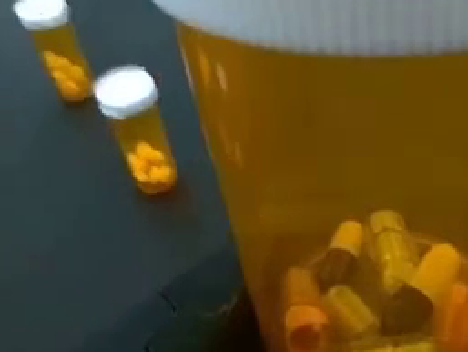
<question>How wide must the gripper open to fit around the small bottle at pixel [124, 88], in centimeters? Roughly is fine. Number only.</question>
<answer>2</answer>
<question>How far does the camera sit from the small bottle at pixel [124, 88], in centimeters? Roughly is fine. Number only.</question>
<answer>27</answer>
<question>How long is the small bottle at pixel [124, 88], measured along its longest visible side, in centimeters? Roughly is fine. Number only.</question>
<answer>7</answer>
